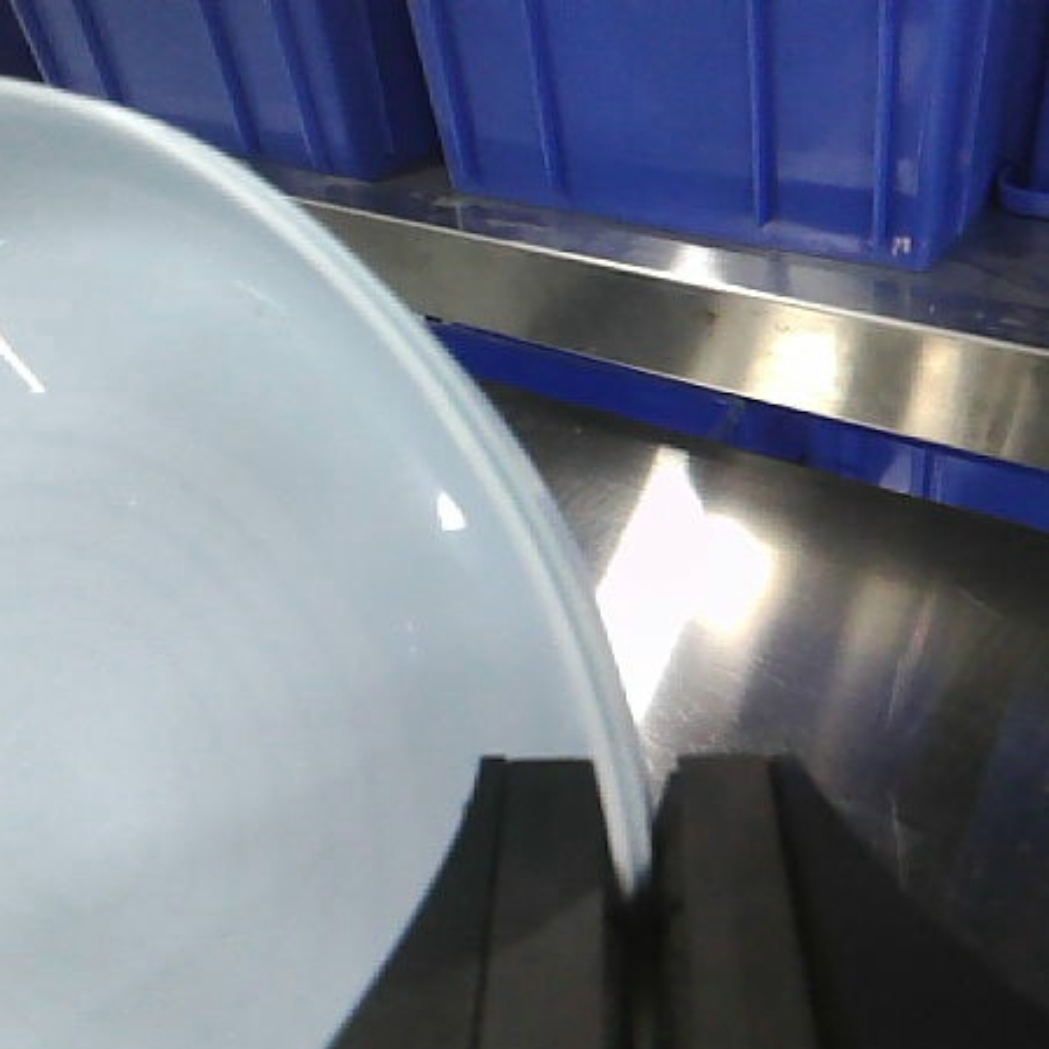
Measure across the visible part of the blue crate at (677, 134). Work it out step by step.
True size ≈ 34.4 cm
Opposite edges: (442, 134), (1029, 134)
Apparent size = 1029 − 442 = 587 px
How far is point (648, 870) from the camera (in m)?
0.097
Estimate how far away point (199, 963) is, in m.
0.146
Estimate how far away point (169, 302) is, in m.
0.137
